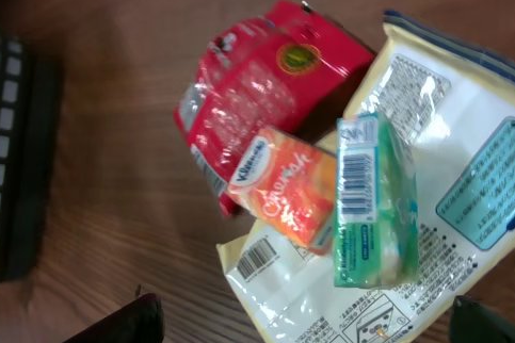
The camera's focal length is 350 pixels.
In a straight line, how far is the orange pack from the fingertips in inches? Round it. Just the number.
4
